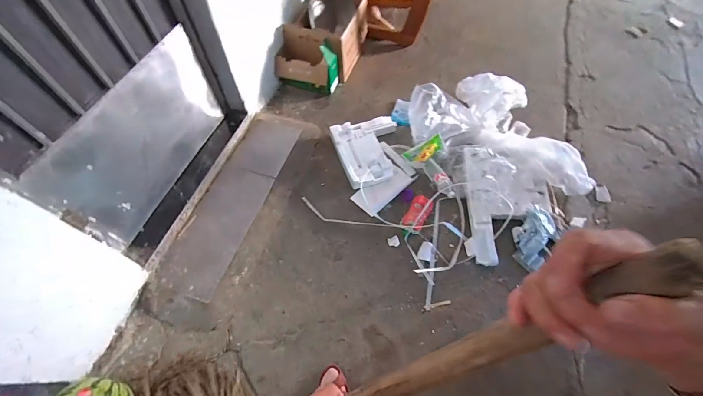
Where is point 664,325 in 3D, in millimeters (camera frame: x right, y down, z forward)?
(179, 73, 181)

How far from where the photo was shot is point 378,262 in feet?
4.518

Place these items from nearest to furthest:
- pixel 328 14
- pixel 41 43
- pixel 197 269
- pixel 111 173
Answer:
pixel 41 43
pixel 111 173
pixel 197 269
pixel 328 14

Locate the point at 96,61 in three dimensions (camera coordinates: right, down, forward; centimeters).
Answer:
(-79.8, -42.8, 99.3)

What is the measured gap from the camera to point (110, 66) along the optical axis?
1.036m

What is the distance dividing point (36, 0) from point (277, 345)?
1.261 metres

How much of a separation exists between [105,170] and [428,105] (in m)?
1.363

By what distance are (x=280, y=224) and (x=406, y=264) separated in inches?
23.45

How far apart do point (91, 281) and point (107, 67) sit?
705mm

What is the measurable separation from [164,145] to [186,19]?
514 millimetres

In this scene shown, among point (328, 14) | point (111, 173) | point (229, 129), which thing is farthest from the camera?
point (328, 14)

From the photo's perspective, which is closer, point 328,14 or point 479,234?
point 479,234

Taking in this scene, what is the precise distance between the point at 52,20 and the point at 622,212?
2.305 metres

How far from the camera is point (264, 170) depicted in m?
1.545

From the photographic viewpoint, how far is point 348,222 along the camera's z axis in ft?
4.798

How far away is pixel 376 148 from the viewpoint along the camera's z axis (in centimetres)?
162.4

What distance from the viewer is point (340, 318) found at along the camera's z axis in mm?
1262

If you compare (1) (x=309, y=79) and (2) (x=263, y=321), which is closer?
(2) (x=263, y=321)

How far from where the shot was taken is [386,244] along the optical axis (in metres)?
1.407

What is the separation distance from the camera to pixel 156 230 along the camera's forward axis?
1.368 metres

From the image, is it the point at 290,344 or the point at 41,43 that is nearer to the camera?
the point at 41,43

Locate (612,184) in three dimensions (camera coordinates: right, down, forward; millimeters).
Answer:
(1605, -84, 1947)

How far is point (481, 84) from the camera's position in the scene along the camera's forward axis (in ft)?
5.683
